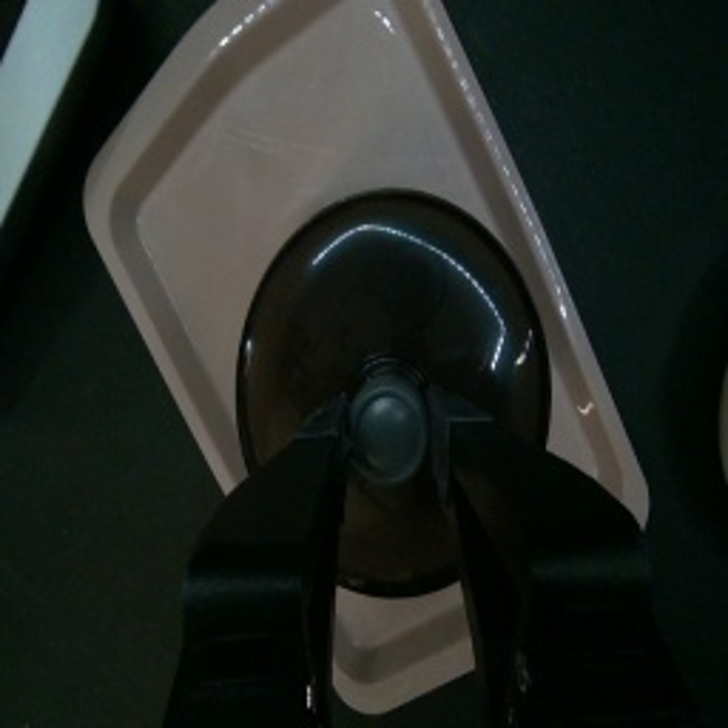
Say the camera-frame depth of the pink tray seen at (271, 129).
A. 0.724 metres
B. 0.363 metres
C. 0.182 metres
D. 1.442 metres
C. 0.182 metres
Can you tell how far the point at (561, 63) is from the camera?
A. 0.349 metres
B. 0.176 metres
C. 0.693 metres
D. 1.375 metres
B. 0.176 metres
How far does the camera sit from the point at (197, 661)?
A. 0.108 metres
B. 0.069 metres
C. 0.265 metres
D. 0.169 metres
B. 0.069 metres
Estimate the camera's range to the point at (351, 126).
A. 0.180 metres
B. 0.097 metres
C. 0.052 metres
A. 0.180 metres
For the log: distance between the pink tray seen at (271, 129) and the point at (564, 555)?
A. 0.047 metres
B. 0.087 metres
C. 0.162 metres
C. 0.162 metres
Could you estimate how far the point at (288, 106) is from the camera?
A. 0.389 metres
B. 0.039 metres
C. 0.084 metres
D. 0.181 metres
D. 0.181 metres
